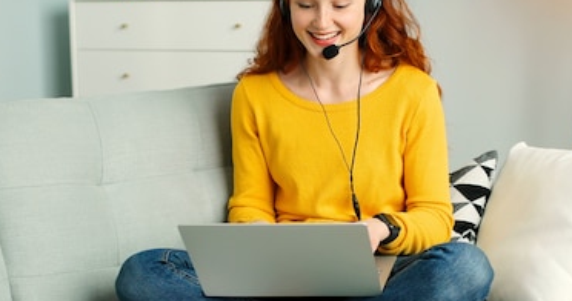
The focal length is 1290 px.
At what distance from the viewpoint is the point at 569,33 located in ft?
12.2

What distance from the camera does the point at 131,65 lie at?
402 cm

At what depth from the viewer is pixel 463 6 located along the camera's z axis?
3811 millimetres

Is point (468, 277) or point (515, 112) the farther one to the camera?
point (515, 112)

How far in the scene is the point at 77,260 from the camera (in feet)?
6.88

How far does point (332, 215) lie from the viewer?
2212 mm

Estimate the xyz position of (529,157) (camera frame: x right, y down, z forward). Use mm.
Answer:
(452, 13, 2376)

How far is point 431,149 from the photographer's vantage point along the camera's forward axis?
2208 mm

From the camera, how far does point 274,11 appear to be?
7.71ft

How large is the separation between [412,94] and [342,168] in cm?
18

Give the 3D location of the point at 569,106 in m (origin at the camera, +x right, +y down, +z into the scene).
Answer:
(0.83, -0.13, 3.74)

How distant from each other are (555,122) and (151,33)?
1.26 m

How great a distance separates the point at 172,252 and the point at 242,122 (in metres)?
0.30

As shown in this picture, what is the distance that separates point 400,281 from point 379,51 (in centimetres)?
48

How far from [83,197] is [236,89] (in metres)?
0.36

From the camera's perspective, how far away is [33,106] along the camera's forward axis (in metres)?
2.13

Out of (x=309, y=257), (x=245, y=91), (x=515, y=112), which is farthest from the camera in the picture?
(x=515, y=112)

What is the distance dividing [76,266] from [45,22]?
2.23m

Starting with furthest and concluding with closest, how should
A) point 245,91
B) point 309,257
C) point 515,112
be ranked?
point 515,112, point 245,91, point 309,257

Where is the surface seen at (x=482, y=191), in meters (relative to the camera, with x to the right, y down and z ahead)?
(0.37, 0.08, 2.39)

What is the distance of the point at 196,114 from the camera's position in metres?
2.35

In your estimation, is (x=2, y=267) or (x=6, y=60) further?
(x=6, y=60)

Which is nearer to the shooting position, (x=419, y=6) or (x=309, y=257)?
(x=309, y=257)
